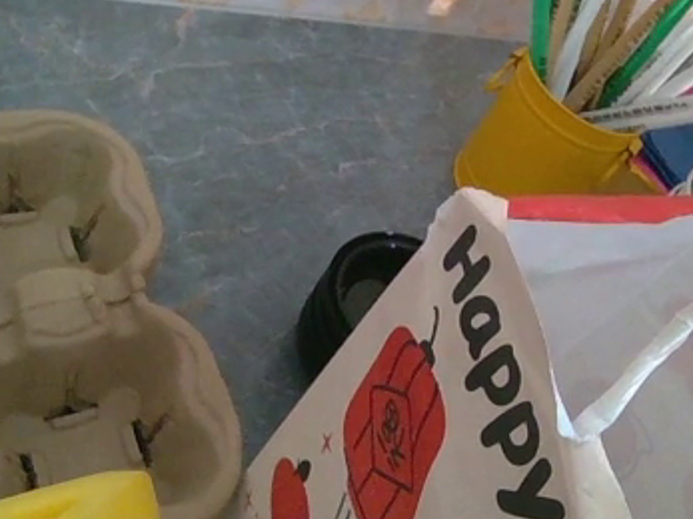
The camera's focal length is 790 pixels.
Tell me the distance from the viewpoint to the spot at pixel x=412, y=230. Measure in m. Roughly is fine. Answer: 0.53
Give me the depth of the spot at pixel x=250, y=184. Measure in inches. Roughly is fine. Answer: 20
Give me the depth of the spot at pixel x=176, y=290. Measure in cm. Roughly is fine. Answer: 44
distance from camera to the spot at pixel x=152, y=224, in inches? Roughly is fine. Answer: 15
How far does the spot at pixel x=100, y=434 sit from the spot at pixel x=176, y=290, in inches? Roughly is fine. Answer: 4
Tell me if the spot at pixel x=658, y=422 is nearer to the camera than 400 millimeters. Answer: Yep.
